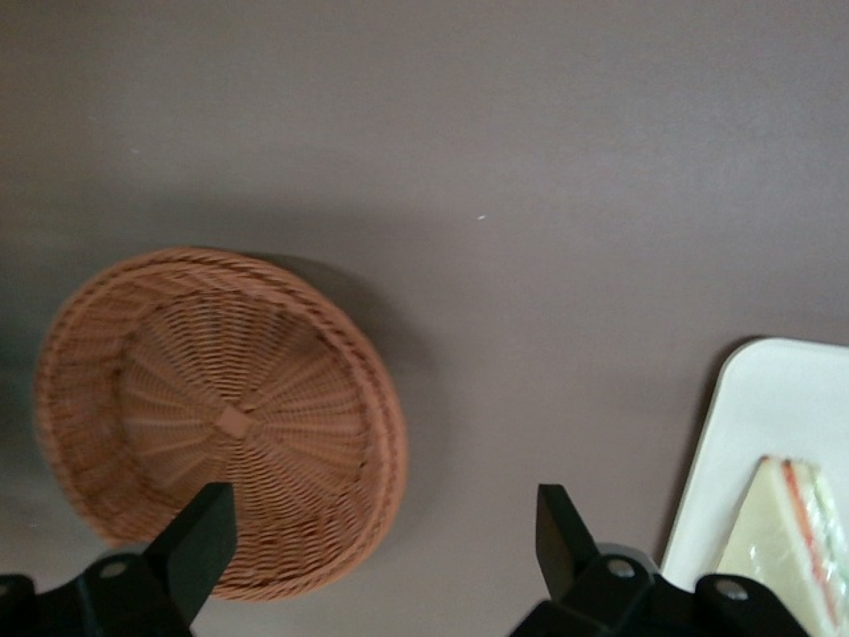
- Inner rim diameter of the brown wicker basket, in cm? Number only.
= 27
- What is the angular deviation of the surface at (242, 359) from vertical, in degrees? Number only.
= 88
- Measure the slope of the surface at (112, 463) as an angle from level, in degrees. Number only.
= 55
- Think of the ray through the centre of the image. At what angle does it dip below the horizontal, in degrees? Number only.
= 74
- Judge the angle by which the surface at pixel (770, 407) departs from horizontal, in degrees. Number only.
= 1
